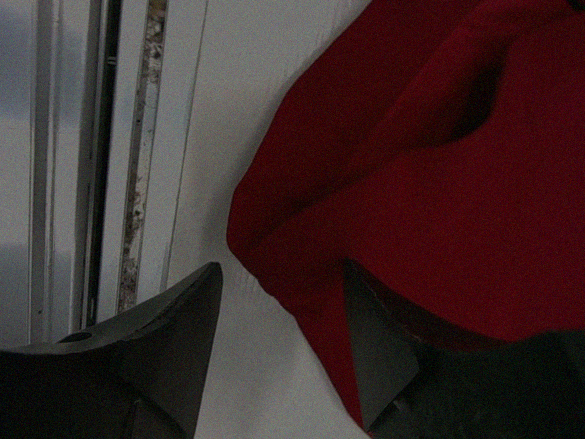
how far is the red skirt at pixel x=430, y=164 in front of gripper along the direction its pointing Roughly 4.1 cm.
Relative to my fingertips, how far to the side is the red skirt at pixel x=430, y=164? Estimate: 6.6 cm right.
